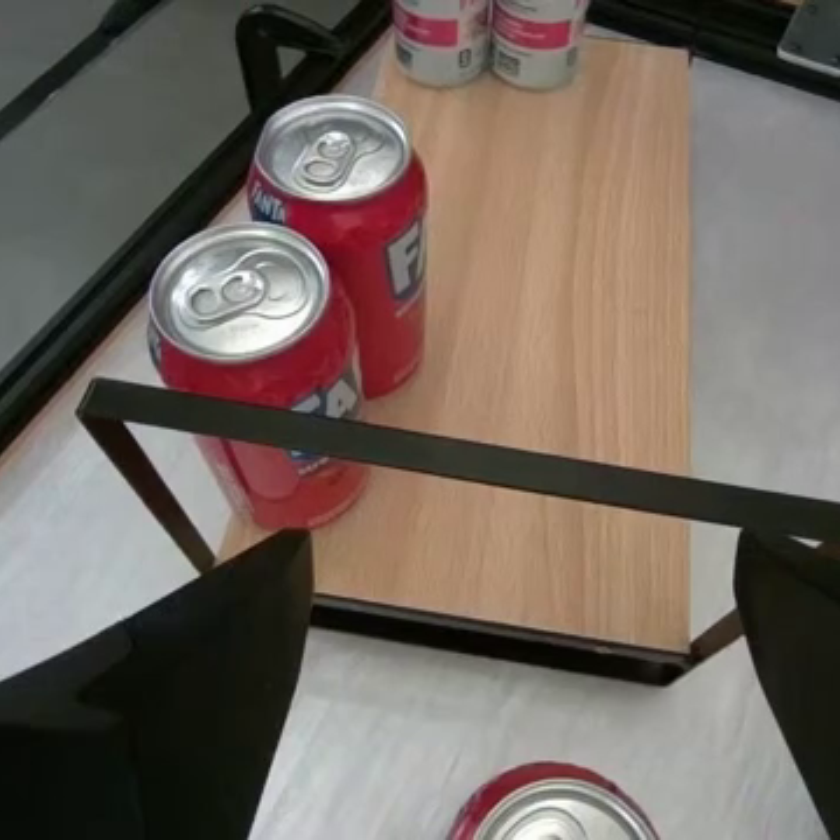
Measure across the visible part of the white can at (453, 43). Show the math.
Physical size ~ 5.6 cm
Edge pixels: (395, 43), (488, 43)
Apparent size = 488 - 395 = 93 px
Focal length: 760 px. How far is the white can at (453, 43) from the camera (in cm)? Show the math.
Distance from the camera = focal length * physical size / apparent size = 760 * 5.6 / 93 = 45.8 cm
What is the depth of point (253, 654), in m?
0.08
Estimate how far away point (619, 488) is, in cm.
18.2
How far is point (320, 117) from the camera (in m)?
0.27
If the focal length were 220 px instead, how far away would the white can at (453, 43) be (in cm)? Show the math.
Distance from the camera = focal length * physical size / apparent size = 220 * 5.6 / 93 = 13.2 cm
